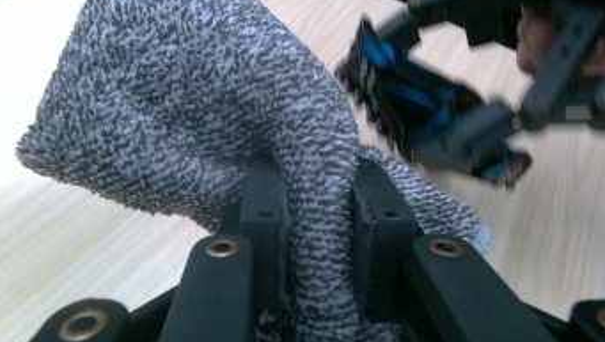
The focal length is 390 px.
how far apart the car seen at [421, 105] and point [575, 15]
Options: 13.1 centimetres | 6.7 centimetres
Answer:
6.7 centimetres
how far is it point [449, 135] to the cloth seen at [192, 101]
Options: 45.1 centimetres | 11.3 centimetres | 22.6 centimetres
Answer:
11.3 centimetres
Determine whether the cloth seen at [192, 101] or point [517, 94] is closer to the camera.
Options: point [517, 94] | the cloth seen at [192, 101]
Answer:
the cloth seen at [192, 101]
Say the depth of the car seen at [421, 105].
Options: 28.9 centimetres | 18.8 centimetres | 68.2 centimetres | 44.4 centimetres
Answer:
18.8 centimetres
Which is the more faraway one, point [416, 323] or point [25, 55]?
Options: point [416, 323] | point [25, 55]
Answer:
point [25, 55]
Estimate depth: point [449, 135].
Options: 10.6 centimetres | 16.4 centimetres
Answer:
16.4 centimetres
